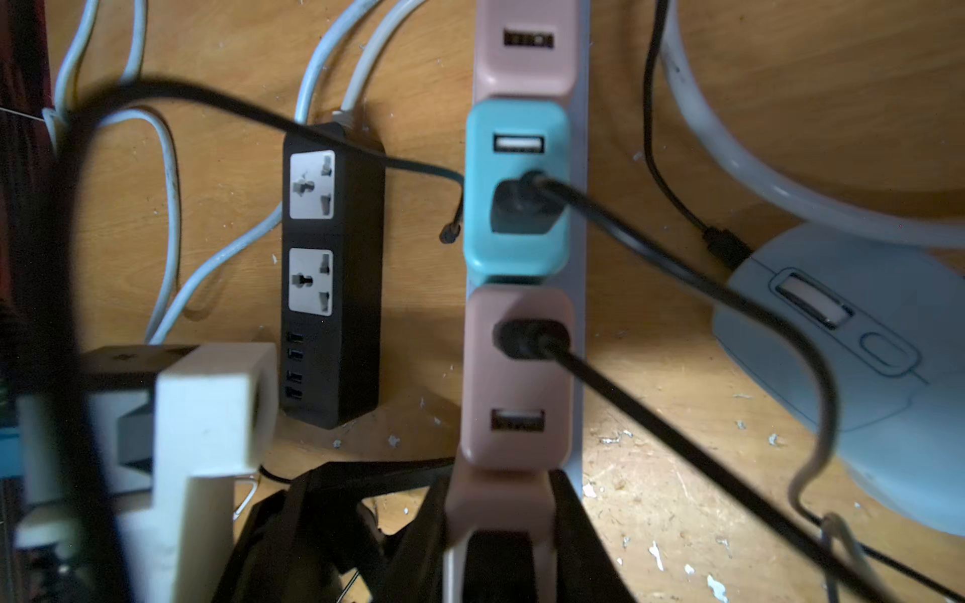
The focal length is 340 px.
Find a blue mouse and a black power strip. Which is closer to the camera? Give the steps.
Blue mouse: at (862, 366), depth ≈ 9.9 cm
Black power strip: at (334, 277), depth ≈ 18.1 cm
Comparison: 9.9 < 18.1
Closer: blue mouse
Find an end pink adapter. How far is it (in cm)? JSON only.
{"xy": [498, 501], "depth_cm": 7.1}
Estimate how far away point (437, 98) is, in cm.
18.7
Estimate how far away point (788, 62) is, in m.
0.128
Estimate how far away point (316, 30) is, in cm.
21.9
